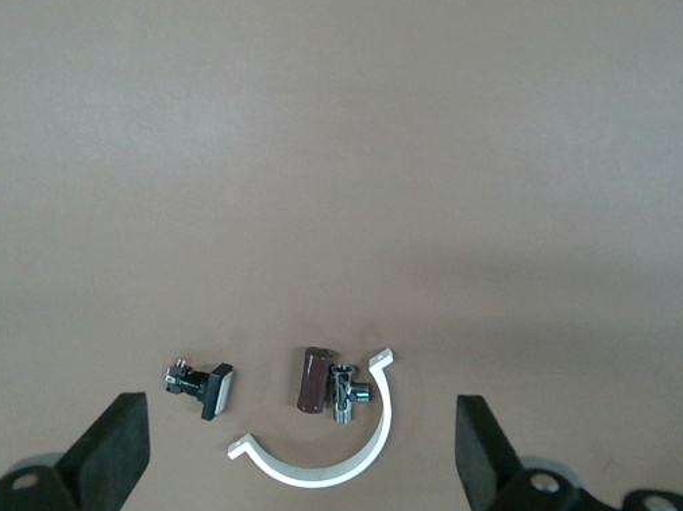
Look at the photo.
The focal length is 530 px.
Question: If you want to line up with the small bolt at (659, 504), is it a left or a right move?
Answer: right

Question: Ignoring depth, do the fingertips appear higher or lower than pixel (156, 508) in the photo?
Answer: higher

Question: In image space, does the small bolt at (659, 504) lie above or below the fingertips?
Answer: below

